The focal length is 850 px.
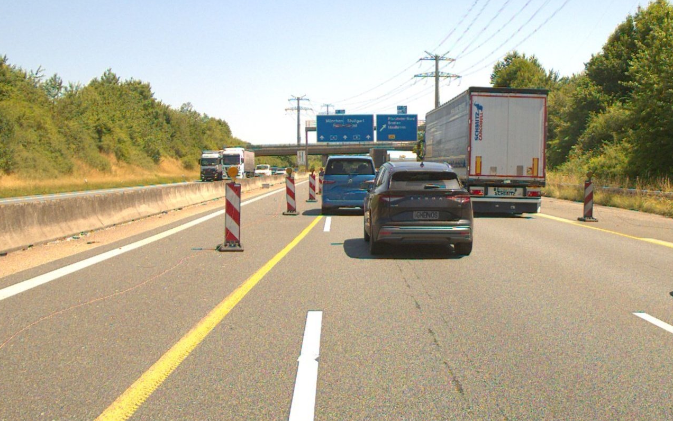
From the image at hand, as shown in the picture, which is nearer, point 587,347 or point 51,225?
point 587,347

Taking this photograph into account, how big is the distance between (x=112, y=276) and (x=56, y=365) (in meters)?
5.50

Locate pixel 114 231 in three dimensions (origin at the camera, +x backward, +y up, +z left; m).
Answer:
(-20.79, -0.46, 5.28)

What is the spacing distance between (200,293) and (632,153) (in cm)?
3674

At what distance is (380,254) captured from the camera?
14.9 meters

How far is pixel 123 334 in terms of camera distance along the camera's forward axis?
7.90 meters

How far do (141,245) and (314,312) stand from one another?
28.3ft

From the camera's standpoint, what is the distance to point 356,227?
22.3 m

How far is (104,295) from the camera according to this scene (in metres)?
10.3

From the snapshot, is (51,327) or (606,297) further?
(606,297)

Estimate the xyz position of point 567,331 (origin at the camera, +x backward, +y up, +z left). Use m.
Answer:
(-8.17, -1.11, -2.23)

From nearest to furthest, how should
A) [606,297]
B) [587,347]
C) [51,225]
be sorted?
[587,347], [606,297], [51,225]

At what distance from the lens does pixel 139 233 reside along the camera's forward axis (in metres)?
20.0

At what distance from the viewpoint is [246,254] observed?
15.2 m

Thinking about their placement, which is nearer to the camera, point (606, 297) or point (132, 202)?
point (606, 297)

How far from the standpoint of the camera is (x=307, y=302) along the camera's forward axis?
9.82m

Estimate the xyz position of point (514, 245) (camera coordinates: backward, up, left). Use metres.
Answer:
(-16.95, -0.68, -3.55)

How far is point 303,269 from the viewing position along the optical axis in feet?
42.7

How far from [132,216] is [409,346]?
18.3 meters

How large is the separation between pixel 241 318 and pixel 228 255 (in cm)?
634

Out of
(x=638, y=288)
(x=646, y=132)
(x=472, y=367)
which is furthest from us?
(x=646, y=132)

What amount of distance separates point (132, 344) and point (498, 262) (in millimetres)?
7839

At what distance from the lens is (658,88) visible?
144 feet
